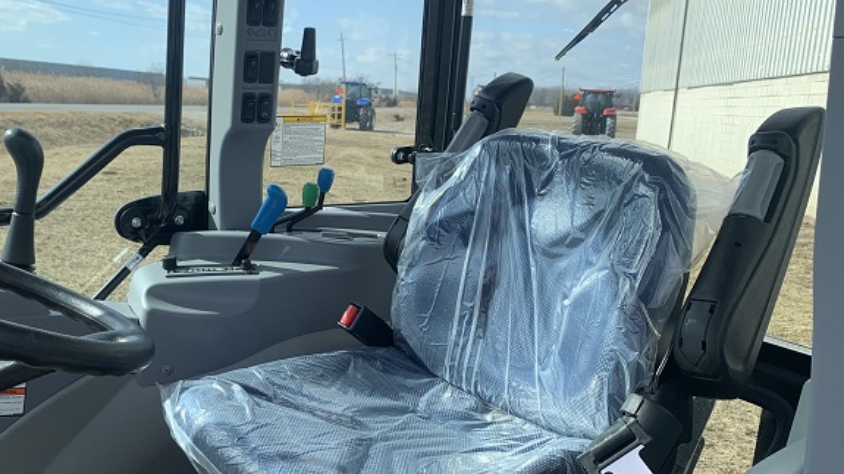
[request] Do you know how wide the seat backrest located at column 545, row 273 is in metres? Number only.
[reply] 0.41
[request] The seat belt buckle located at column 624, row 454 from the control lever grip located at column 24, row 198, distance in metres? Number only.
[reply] 0.88
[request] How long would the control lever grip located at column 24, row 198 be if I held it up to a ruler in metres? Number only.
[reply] 0.19
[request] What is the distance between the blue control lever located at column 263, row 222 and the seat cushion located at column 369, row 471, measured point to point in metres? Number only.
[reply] 0.57
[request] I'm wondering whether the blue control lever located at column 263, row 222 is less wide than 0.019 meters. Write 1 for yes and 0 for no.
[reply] 0
